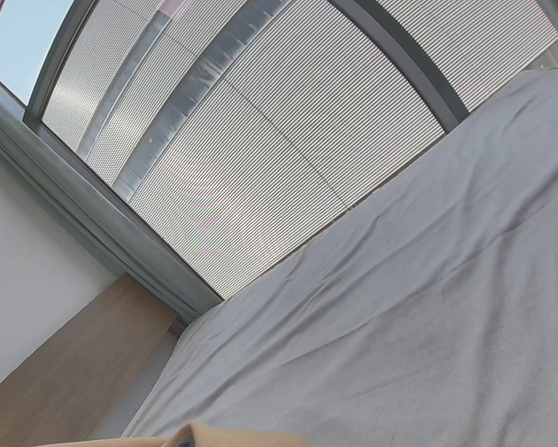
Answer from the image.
depth from camera for pixel (108,263)
Use meters.
=> 1.31
Depth-wise, how much farther is pixel (181,140) than pixel (329,307) (meters)?
=> 0.65
Is the distance from the camera to pixel (330,88) greater than the distance to pixel (115,274)?
=> No.
What distance is pixel (130,333) from the camera at (meters)?
=> 1.07
How far away from the viewer does pixel (325,138) sit (meters)?
=> 1.20
Give the 3D distance separating pixel (108,263) and pixel (329,307). Use meters.
=> 1.28
Between pixel (325,138) and pixel (115,274), how far is it (meters)?
=> 1.29
